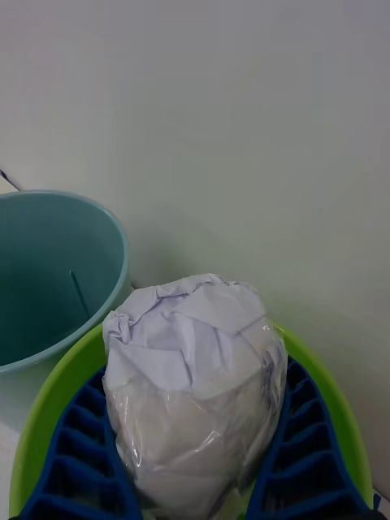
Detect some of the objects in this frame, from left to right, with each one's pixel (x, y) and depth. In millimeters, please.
- teal bin: [64, 257], 337 mm
- green bin: [87, 356], 191 mm

